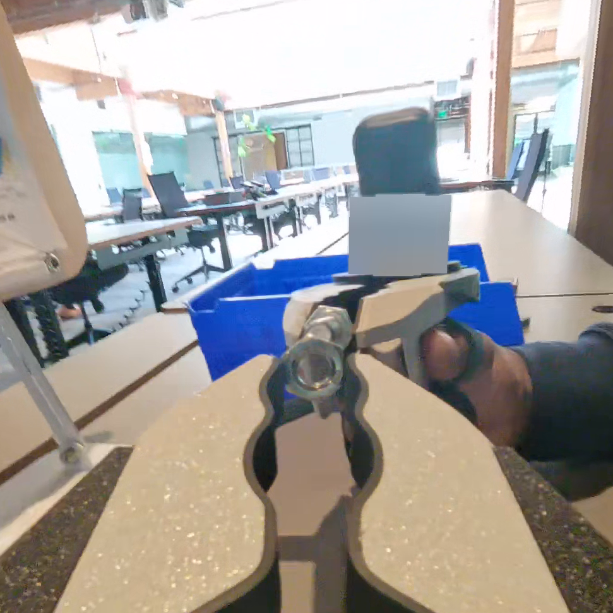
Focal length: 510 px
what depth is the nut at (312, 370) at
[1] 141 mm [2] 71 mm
1
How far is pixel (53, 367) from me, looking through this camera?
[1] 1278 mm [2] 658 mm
2
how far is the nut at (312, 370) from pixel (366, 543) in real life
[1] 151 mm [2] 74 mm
2
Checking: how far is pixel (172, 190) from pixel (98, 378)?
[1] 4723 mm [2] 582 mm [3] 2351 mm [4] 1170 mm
1
